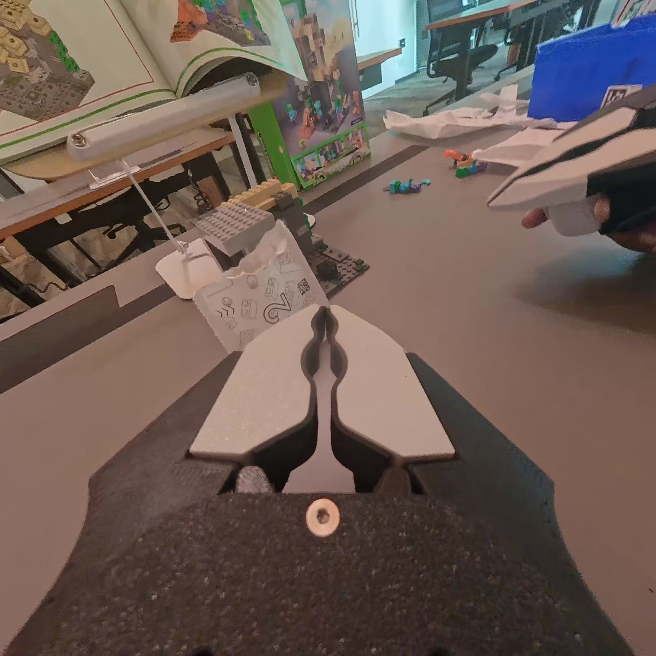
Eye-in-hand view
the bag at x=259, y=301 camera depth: 8 in.
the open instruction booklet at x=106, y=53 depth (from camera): 10 in.
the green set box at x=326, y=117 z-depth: 19 in.
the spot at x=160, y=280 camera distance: 16 in.
